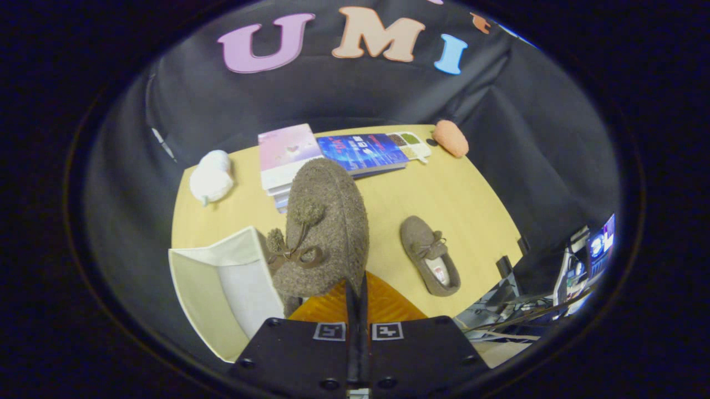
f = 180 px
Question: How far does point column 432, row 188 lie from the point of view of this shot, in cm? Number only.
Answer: 53.5

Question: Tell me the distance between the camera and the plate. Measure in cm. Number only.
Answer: Not in frame.

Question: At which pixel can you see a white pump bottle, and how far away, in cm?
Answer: Not found.

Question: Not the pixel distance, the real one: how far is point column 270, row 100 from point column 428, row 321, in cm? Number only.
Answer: 77.5

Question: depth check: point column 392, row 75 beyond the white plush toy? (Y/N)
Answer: Y.

